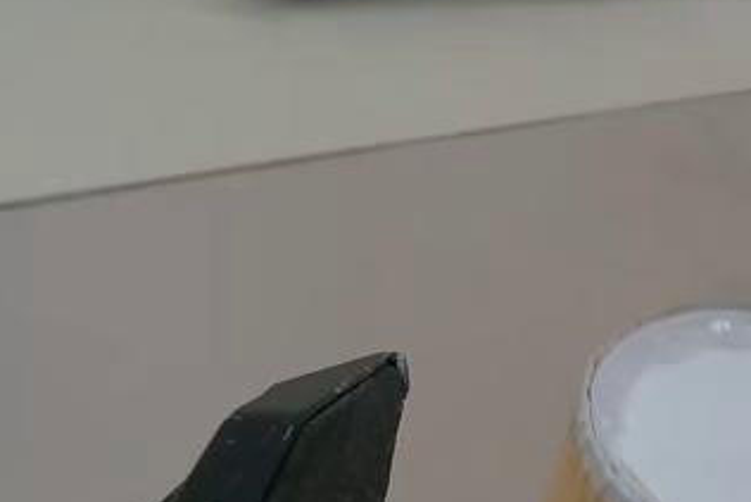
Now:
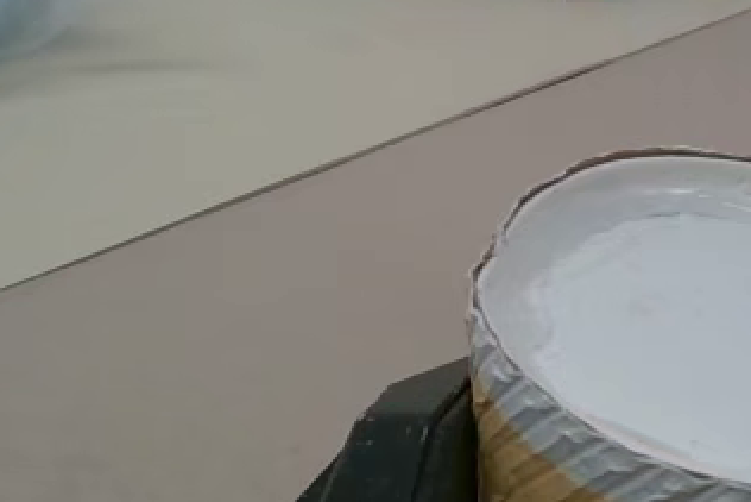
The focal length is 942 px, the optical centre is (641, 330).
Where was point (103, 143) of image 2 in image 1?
[747, 33]
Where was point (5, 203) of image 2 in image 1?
[709, 53]
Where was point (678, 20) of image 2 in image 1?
out of view
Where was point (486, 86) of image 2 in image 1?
out of view
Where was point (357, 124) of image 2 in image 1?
out of view
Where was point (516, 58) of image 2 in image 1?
out of view
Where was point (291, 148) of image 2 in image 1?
out of view
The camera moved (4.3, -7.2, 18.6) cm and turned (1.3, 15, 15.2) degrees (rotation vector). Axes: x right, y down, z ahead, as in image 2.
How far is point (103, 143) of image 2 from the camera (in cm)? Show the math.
In image 1: (747, 33)
Lens distortion: too large to triangulate
Depth ≈ 24.9 cm
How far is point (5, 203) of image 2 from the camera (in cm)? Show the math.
In image 1: (709, 53)
Lens distortion: too large to triangulate
Depth ≈ 22.2 cm
